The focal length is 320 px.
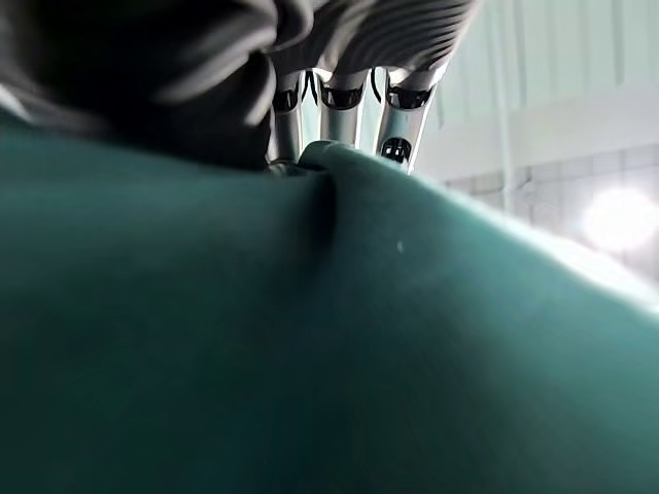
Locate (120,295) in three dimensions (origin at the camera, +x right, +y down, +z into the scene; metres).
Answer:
(-0.029, 0.005, 0.049)

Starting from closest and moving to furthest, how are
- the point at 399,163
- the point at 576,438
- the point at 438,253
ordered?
the point at 576,438
the point at 438,253
the point at 399,163

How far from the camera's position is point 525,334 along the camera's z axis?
0.052m

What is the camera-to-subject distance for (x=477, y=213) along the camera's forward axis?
0.228 ft

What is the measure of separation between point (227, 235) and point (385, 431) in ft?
0.137

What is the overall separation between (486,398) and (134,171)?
2.68 inches

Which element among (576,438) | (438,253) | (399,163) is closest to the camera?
(576,438)

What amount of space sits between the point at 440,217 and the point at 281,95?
0.079 m

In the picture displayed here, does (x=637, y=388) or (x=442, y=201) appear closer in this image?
(x=637, y=388)

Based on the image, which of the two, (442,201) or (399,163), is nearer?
(442,201)

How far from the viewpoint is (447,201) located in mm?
72

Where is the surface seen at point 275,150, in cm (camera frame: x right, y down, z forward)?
(-1.5, -4.4, 12.5)

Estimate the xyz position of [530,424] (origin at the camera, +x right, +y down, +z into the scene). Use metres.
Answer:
(0.029, 0.021, 0.043)

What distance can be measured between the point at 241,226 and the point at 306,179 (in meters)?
0.026

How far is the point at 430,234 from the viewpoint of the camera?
66 millimetres

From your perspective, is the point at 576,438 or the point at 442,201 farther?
the point at 442,201

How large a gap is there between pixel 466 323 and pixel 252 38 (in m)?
0.065

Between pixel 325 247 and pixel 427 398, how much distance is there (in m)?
0.034

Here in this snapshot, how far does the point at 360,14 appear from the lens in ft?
0.282

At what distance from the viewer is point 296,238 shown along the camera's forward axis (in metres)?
0.067

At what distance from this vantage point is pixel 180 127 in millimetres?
64

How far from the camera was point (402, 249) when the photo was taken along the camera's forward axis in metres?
0.065

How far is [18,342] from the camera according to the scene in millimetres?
42
